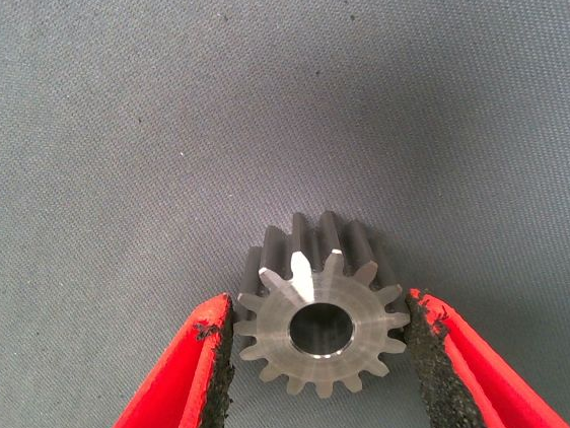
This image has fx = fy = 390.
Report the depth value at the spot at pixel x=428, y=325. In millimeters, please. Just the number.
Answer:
79
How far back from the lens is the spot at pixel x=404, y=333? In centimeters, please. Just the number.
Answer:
9.2
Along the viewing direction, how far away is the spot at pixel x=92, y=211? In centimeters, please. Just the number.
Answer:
10.8
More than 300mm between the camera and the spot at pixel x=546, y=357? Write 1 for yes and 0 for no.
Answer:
0
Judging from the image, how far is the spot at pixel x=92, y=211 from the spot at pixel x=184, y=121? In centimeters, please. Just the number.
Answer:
3.7
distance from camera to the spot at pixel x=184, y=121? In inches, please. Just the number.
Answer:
3.9
